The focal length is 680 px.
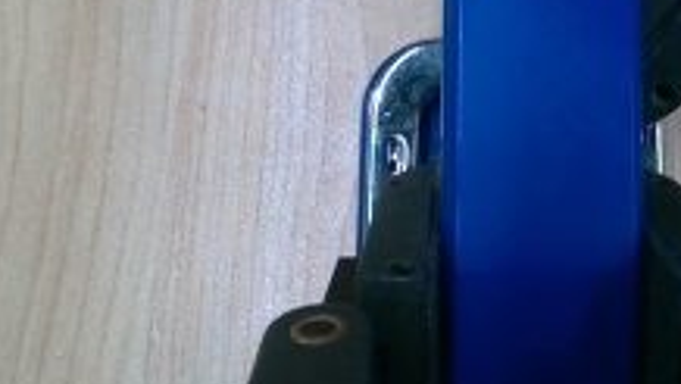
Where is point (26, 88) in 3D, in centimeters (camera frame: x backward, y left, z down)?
(-14.9, 6.2, -2.1)

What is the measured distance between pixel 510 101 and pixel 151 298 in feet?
0.309

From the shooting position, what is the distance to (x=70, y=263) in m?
0.143

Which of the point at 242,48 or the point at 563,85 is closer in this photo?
the point at 563,85

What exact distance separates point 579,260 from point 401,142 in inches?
1.76

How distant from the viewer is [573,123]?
0.067 m

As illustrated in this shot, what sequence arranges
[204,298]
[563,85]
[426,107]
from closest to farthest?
[563,85]
[426,107]
[204,298]

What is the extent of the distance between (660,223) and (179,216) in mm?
97

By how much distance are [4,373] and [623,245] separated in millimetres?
123

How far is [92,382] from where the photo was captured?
140 millimetres

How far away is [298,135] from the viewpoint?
0.140 meters

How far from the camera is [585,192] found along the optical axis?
0.067m

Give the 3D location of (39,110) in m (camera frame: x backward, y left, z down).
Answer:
(-0.148, 0.060, -0.017)

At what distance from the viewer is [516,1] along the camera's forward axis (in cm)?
6.9

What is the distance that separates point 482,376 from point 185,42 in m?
0.102

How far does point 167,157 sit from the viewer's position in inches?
5.63

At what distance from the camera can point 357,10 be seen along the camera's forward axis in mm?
141

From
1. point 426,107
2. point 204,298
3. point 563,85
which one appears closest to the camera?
point 563,85

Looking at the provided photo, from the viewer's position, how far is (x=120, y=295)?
0.141 m

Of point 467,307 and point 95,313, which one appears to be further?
point 95,313

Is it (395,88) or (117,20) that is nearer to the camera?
(395,88)

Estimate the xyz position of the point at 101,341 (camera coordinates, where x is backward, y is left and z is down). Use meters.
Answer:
(-0.140, 0.045, 0.029)
